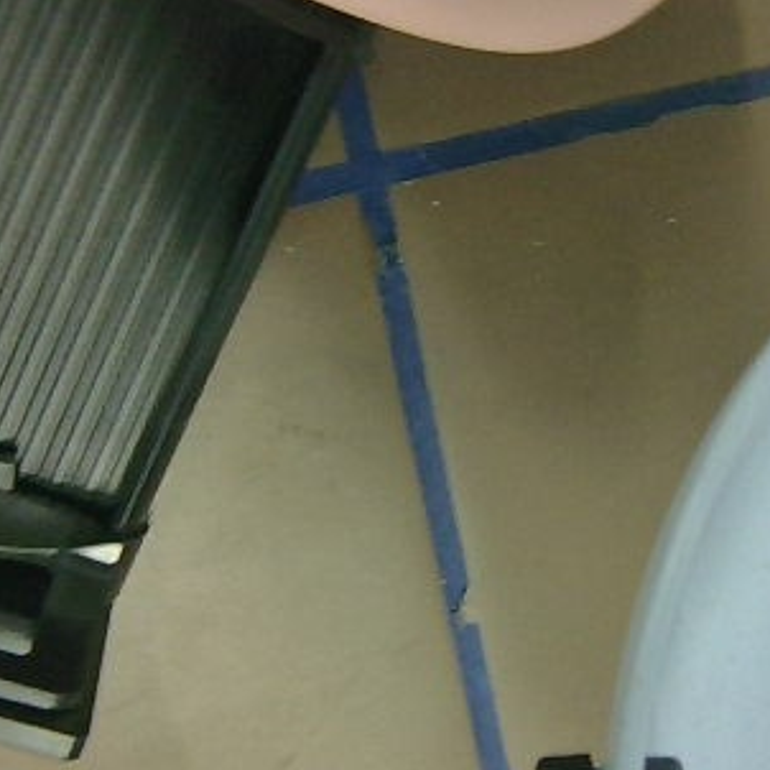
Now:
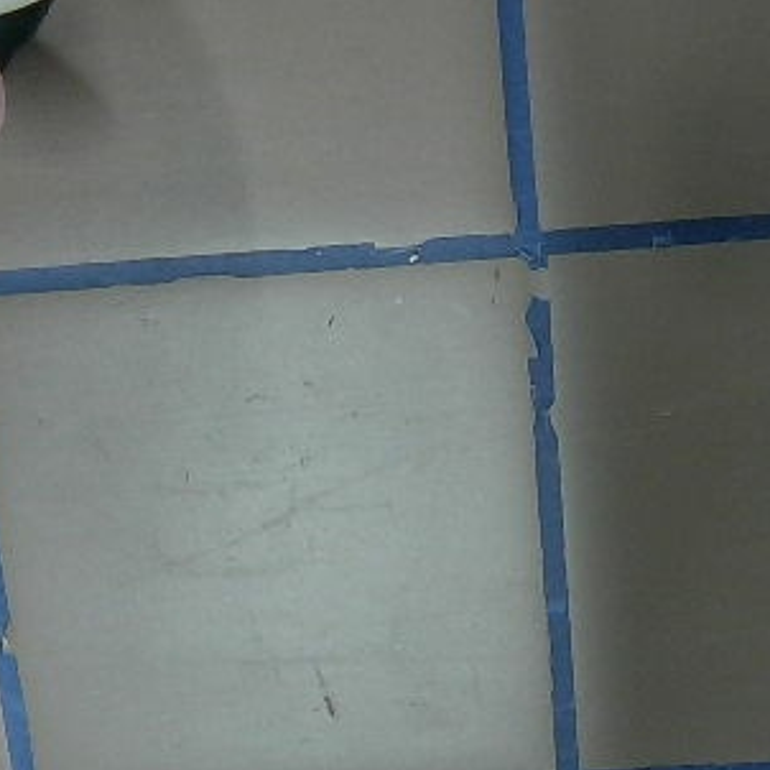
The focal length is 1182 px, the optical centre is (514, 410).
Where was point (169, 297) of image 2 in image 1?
[647, 141]
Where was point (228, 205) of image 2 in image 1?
[713, 14]
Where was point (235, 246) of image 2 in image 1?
[722, 65]
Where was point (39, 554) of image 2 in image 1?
[502, 493]
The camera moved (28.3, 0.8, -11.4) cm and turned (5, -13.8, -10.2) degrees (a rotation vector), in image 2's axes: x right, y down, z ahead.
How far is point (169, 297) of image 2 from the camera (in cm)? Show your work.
In image 1: (647, 141)
Lens distortion: small
With the camera's turn undone = (647, 141) rotated by (-5, 13.8, 10.2) degrees = (983, 289)
Disparity in x = 983 − 169 = 814 px
Pixels from centre = 983 − 514 = 469 px
Depth = (focal length × move right − pixels from centre × move ahead) ÷ disparity = (1182 × 28.3 − 469 × (-11.4)) ÷ 814 = (33450.6 − (-5346.6)) ÷ 814 = 38797.2 ÷ 814 = 47.7 cm
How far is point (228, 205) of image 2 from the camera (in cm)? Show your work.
In image 1: (713, 14)
Lens distortion: small
With the camera's turn undone = (713, 14) rotated by (-5, 13.8, 10.2) degrees = (1078, 169)
Disparity in x = 1078 − 228 = 850 px
Pixels from centre = 1078 − 514 = 564 px
Depth = (focal length × move right − pixels from centre × move ahead) ÷ disparity = (1182 × 28.3 − 564 × (-11.4)) ÷ 850 = (33450.6 − (-6429.6)) ÷ 850 = 39880.2 ÷ 850 = 46.9 cm
